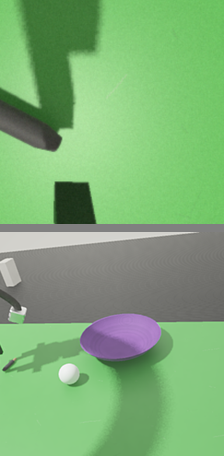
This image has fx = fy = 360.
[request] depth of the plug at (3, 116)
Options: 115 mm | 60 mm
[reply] 115 mm
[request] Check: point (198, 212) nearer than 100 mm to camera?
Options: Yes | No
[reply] No
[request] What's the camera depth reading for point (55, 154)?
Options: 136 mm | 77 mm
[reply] 136 mm
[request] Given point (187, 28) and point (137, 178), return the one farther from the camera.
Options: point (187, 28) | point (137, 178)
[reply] point (137, 178)
